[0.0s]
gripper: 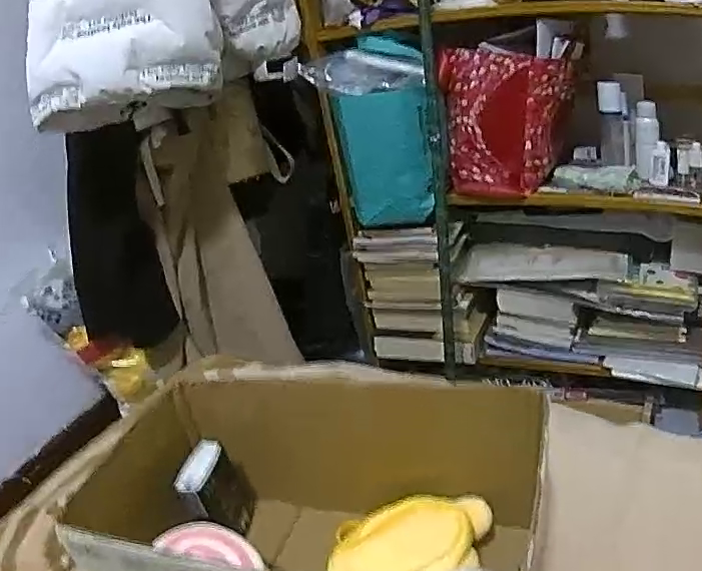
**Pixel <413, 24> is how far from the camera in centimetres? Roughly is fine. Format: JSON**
{"value_cm": 97}

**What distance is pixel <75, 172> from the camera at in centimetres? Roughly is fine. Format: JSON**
{"value_cm": 107}

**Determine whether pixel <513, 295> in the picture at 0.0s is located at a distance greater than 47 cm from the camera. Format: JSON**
{"value": true}

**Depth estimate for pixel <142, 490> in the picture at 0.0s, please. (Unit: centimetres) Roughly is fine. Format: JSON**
{"value_cm": 36}

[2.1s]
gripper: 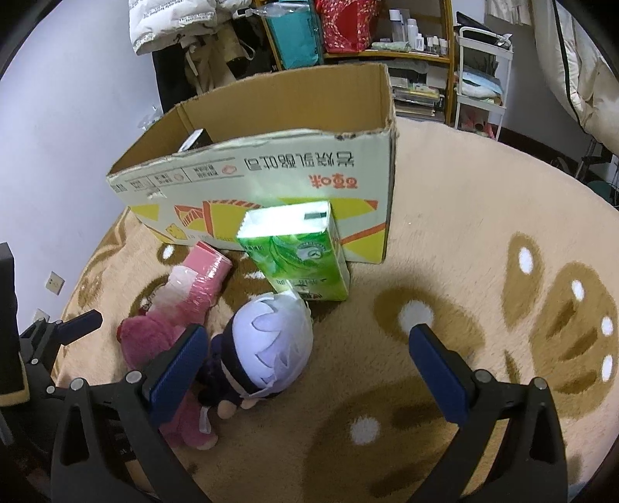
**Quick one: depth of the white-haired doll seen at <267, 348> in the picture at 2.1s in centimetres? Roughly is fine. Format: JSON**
{"value_cm": 11}

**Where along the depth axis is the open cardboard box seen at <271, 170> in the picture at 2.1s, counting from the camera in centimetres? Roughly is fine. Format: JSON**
{"value_cm": 12}

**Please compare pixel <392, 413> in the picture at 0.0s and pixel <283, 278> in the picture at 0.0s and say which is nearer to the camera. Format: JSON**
{"value": "pixel <392, 413> in the picture at 0.0s"}

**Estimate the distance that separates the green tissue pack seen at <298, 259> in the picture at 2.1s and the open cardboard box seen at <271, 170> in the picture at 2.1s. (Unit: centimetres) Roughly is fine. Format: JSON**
{"value_cm": 5}

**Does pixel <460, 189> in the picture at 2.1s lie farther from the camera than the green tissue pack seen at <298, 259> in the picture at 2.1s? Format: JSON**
{"value": true}

